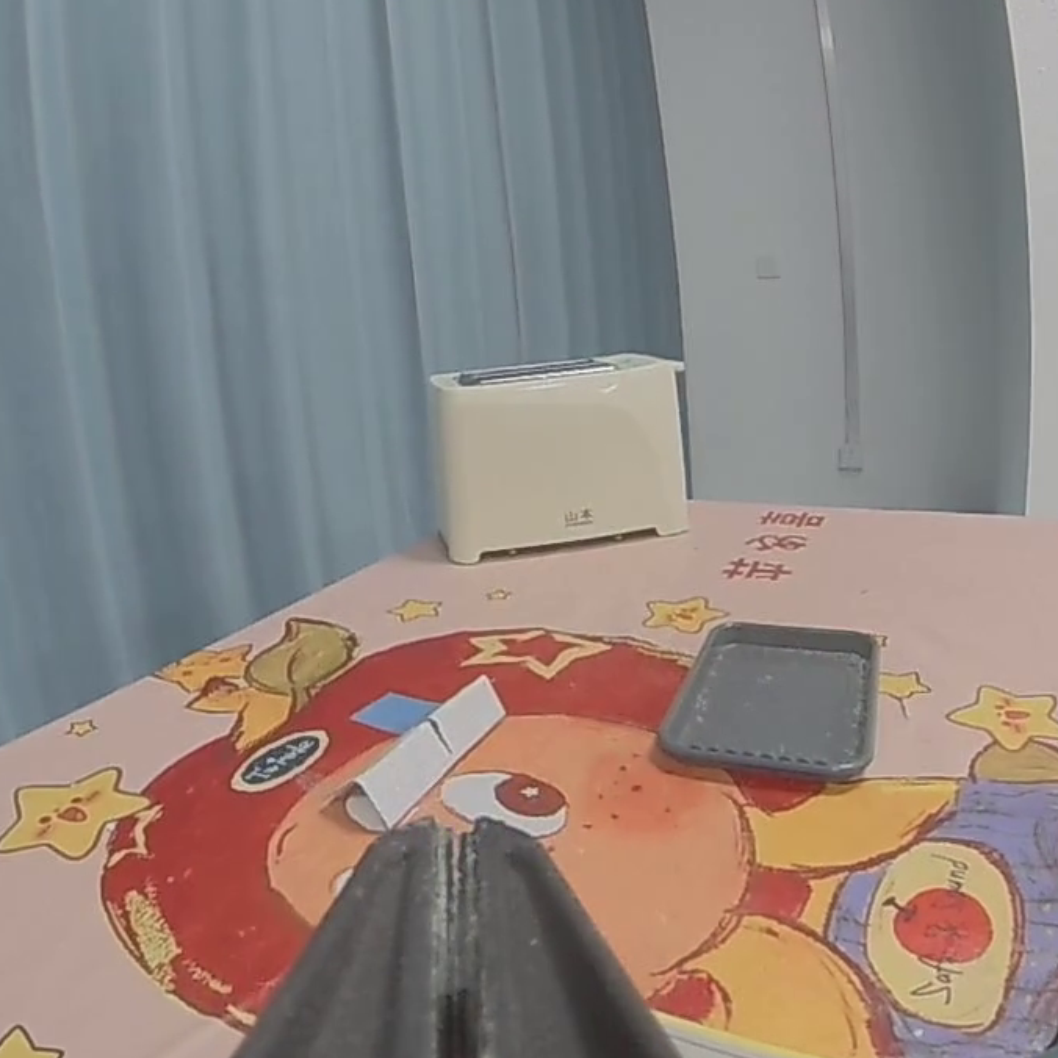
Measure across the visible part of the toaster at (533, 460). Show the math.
Real span ≈ 22.2 cm
Endpoints: (436, 471), (681, 444)
Apparent span = √((681 − 436)² + (471 − 444)²) = 246 px
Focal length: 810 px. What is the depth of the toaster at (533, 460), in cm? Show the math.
Depth = focal length × real span ÷ apparent span = 810 × 22.2 ÷ 246 = 73.1 cm
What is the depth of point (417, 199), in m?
1.611
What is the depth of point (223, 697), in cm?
50.0
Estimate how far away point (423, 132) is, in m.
1.625
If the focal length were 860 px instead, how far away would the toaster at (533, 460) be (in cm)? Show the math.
Depth = focal length × real span ÷ apparent span = 860 × 22.2 ÷ 246 = 77.6 cm
